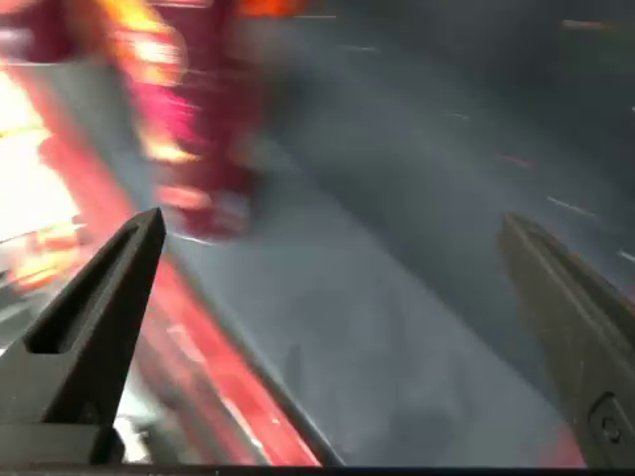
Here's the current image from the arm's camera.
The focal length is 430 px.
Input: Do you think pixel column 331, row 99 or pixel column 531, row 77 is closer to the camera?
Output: Pixel column 531, row 77
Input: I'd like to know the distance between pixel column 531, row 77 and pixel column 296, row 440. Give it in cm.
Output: About 32.8 centimeters
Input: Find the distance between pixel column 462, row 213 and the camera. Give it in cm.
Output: About 38.1 centimeters
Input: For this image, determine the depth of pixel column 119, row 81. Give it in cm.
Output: About 41.9 centimeters
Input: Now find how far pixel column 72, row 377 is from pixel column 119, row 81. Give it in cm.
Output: About 42.2 centimeters
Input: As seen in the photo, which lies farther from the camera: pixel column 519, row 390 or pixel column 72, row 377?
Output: Pixel column 519, row 390
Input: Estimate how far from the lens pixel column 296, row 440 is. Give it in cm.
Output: About 26.2 centimeters
